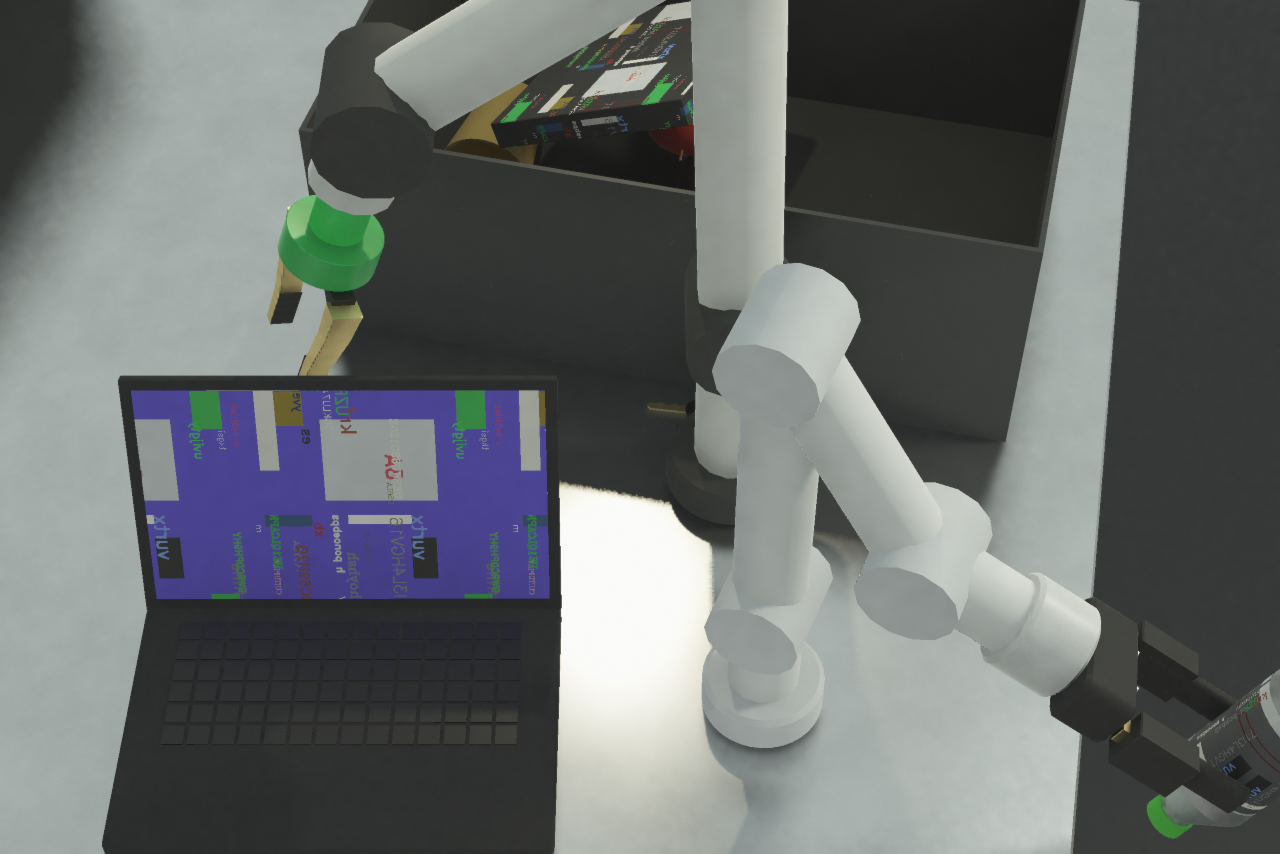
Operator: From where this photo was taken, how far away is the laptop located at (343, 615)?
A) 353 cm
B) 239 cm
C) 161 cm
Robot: C
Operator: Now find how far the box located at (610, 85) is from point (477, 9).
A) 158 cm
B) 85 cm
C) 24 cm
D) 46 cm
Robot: D
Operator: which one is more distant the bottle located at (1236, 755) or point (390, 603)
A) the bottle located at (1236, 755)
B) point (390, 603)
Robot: B
